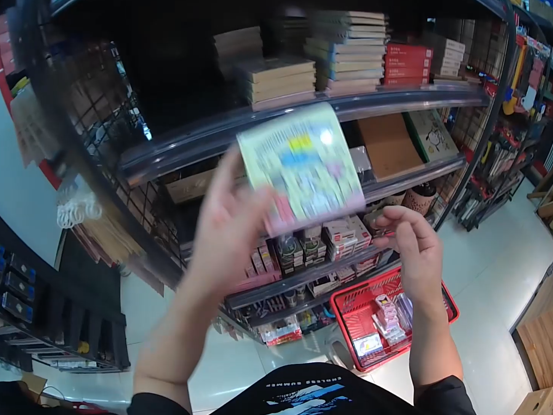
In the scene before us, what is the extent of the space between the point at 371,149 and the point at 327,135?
0.37 metres

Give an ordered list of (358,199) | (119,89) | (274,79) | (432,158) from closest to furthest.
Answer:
(358,199) → (274,79) → (119,89) → (432,158)

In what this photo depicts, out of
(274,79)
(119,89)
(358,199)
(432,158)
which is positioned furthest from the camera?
(432,158)

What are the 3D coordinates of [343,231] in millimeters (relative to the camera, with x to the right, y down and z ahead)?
(192, 68, 652)

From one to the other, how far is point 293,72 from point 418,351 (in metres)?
0.47

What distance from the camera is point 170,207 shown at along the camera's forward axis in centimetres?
53.0

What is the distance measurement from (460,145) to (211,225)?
0.80 m

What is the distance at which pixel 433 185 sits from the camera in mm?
762

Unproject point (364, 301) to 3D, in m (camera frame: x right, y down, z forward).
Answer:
(0.395, 0.423, 0.948)

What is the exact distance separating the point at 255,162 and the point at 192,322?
196mm

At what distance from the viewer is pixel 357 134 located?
0.53 metres

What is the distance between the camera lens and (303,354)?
125.3 centimetres

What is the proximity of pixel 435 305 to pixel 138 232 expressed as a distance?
1.531 feet

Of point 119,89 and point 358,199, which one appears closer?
point 358,199

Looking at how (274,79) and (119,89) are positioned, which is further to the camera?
(119,89)

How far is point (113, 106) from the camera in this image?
0.33 meters

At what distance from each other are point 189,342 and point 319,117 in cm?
30.6

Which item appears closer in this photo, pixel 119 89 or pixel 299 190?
pixel 299 190

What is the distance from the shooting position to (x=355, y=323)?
90.1 cm

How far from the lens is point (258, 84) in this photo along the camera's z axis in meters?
0.30

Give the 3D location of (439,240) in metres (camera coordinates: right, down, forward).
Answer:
(0.204, 0.040, 0.241)

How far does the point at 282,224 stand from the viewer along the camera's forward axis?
23.6 cm

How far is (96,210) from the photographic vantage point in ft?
0.87
